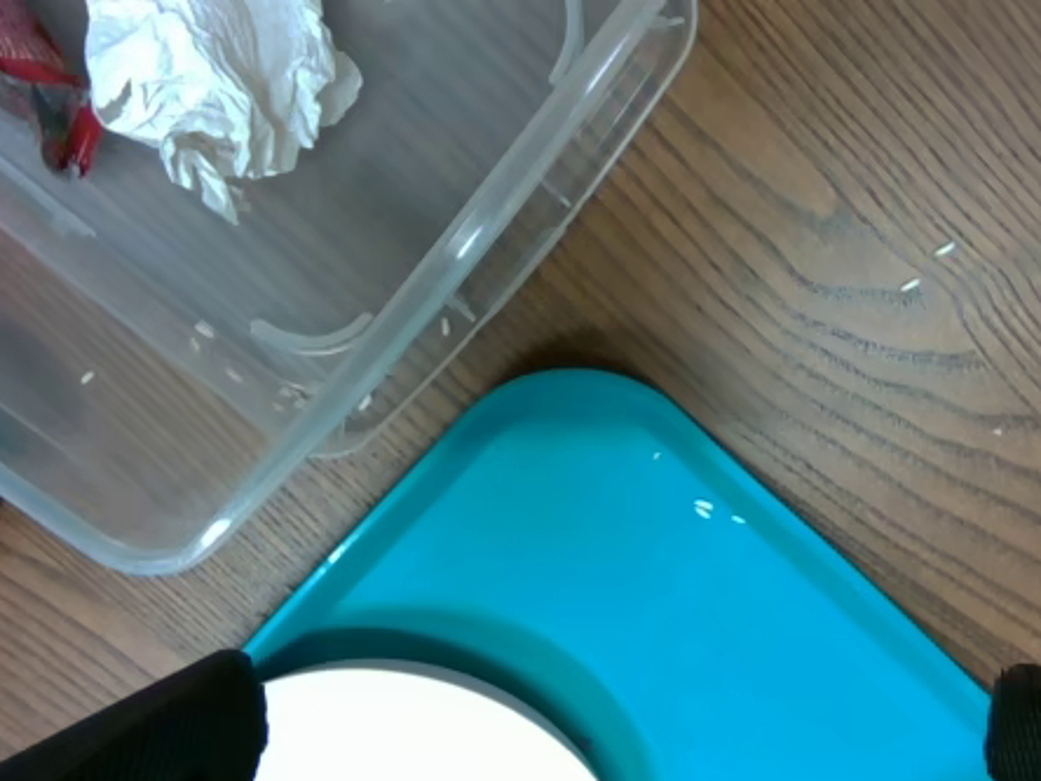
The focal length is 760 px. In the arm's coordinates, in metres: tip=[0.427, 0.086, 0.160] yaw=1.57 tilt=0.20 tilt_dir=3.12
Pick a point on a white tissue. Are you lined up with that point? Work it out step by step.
White tissue: at (221, 80)
Where the gripper would land: (626, 404)
Offset right in the picture ~ -0.102 m
Offset up in the picture ~ 0.091 m
Picture right, in the arm's axes = (cos(yaw), sin(yaw)) = (cos(1.57), sin(1.57)) = (0.001, 1.000)
Picture up, in the arm's axes = (-sin(yaw), cos(yaw)) = (-1.000, 0.001)
Move = offset right * picture right + offset up * picture up = -0.102 * (0.001, 1.000) + 0.091 * (-1.000, 0.001) = (-0.091, -0.102) m
Goal = tip + move = (0.427, 0.086) + (-0.091, -0.102) = (0.336, -0.016) m
Distance to move = sqrt((-0.091)**2 + (-0.102)**2) = 0.137 m
Lined up (within 0.02 m)? 0.137 >= 0.02, so no
